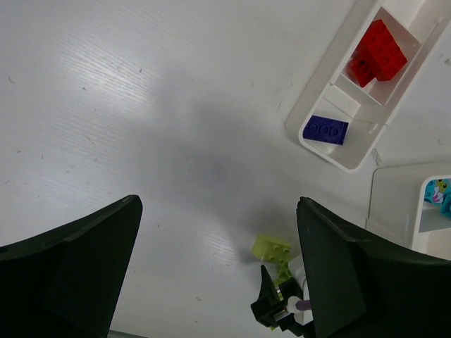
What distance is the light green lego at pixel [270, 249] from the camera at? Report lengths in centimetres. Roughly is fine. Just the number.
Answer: 39
